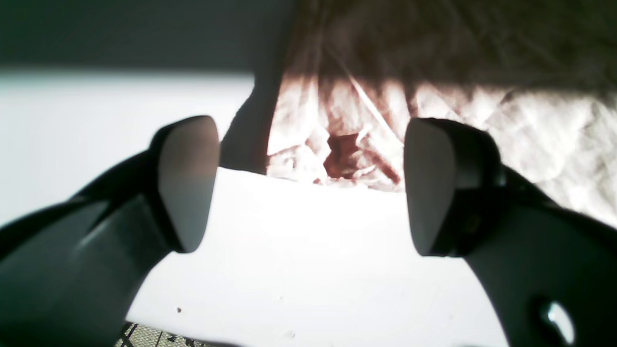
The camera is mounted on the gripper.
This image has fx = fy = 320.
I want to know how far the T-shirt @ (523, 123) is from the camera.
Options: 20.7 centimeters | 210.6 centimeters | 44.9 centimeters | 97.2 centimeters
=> 20.7 centimeters
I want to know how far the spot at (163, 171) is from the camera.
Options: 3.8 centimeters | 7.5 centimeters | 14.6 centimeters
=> 7.5 centimeters
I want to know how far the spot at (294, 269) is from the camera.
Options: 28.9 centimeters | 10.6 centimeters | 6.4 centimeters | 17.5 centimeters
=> 17.5 centimeters
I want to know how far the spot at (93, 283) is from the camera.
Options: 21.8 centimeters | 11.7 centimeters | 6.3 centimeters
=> 6.3 centimeters
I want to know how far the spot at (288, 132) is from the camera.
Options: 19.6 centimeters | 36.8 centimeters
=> 19.6 centimeters
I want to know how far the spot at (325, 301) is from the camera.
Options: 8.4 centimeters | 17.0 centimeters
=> 17.0 centimeters
